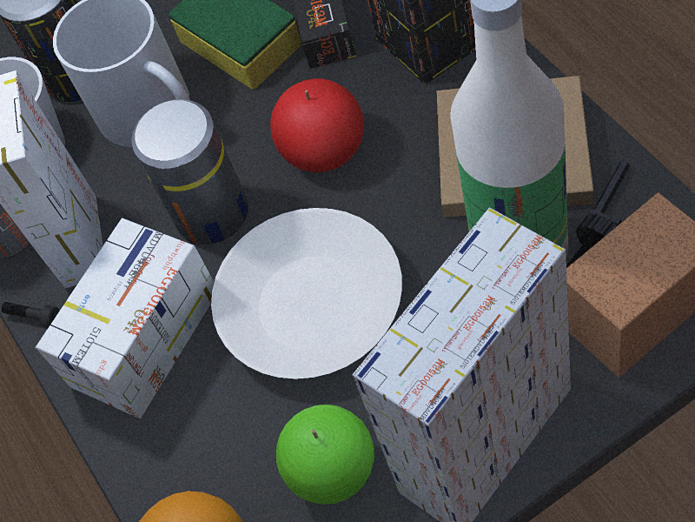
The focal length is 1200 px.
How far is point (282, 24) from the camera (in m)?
1.08
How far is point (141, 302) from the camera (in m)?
0.92
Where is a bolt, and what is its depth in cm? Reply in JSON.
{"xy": [32, 312], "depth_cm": 100.1}
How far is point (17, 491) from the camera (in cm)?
186.6
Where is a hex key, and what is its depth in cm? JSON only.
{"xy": [611, 191], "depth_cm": 97.0}
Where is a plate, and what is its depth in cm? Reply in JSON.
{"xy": [306, 293], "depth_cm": 97.6}
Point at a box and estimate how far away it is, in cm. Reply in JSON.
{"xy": [129, 317], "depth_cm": 91.0}
